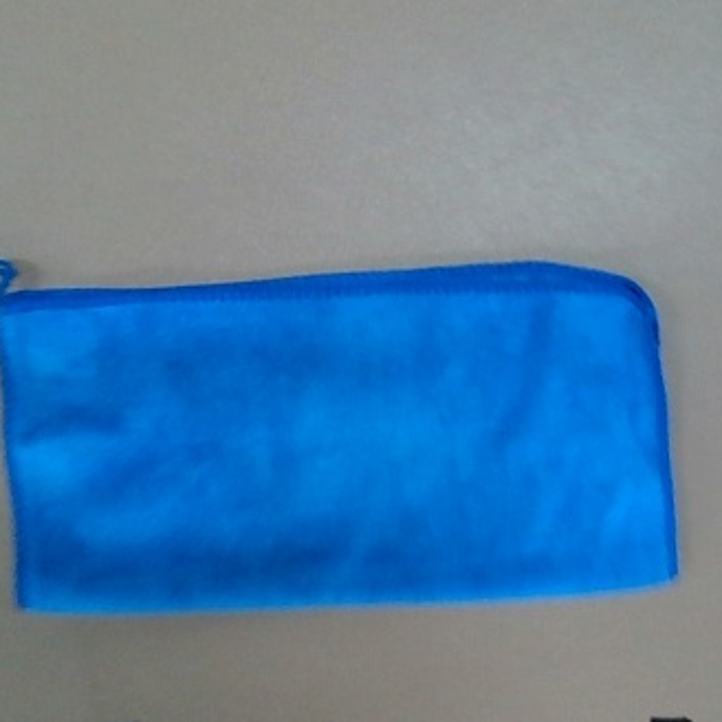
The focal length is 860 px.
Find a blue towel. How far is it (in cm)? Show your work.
Location: (417, 434)
Endpoints: (5, 436), (668, 436)
Apparent size = 668 - 5 = 663 px
True size ~ 29.0 cm
Distance from the camera = focal length * true size / apparent size = 860 * 29.0 / 663 = 37.6 cm
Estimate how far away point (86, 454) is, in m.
0.372
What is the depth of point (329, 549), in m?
0.383
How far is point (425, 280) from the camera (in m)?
0.362
